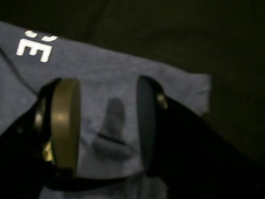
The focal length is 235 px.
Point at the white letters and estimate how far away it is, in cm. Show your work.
Position in the image: (35, 47)
Opposite edges: (18, 46), (49, 54)
Apparent span = √((49 - 18)² + (54 - 46)²) = 32 px
Actual span ≈ 3.8 cm
Distance = focal length · actual span / apparent span = 235 · 3.8 / 32 = 27.9 cm
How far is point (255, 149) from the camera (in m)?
0.246
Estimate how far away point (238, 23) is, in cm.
27.6
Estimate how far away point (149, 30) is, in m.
0.275
